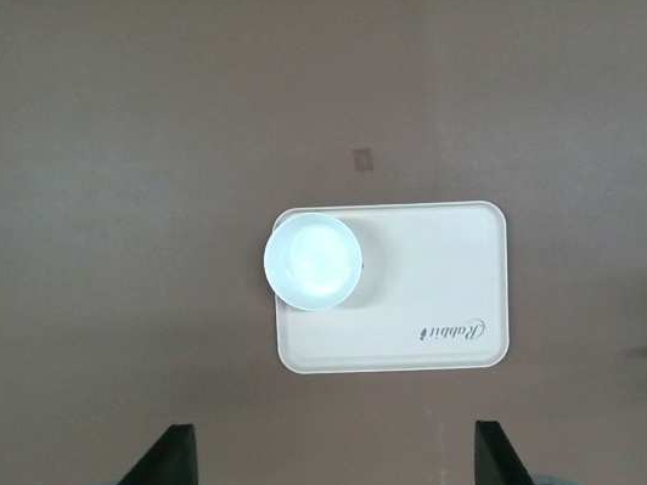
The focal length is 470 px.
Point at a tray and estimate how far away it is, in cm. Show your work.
Location: (427, 305)
Edges: (388, 205), (394, 369)
Span in the image = sqrt((394 - 388)^2 + (369 - 205)^2) = 164 px
Actual span: about 21.9 cm
Distance = focal length * actual span / span in the image = 470 * 21.9 / 164 = 62.8 cm
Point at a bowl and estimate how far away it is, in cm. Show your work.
Location: (313, 260)
Edges: (264, 261), (361, 261)
Span in the image = 361 - 264 = 97 px
Actual span: about 12.0 cm
Distance = focal length * actual span / span in the image = 470 * 12.0 / 97 = 58.1 cm
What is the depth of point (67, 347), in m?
0.64
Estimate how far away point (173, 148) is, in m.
0.62
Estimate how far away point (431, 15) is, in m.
0.61
